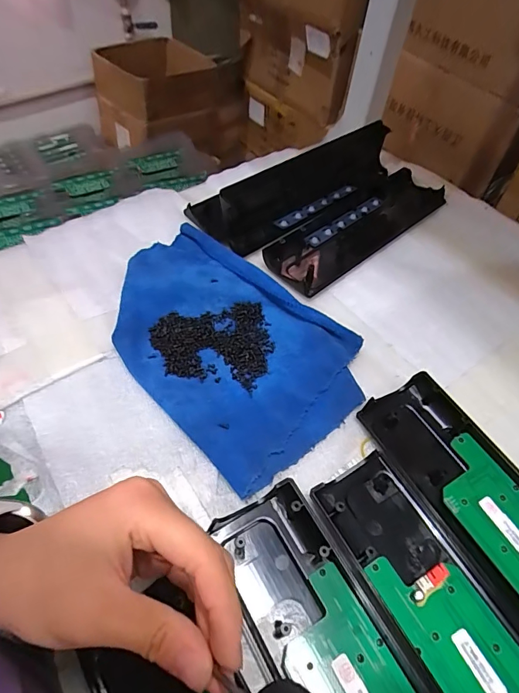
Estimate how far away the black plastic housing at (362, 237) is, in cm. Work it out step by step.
Edges: (288, 285), (443, 188)
Physical span ~ 20.1 cm
Span in pixels = sqrt((443 - 288)**2 + (285 - 188)**2) = 183 px
Focal length ~ 420 px
Depth = focal length * physical span / span in pixels = 420 * 20.1 / 183 = 46.1 cm
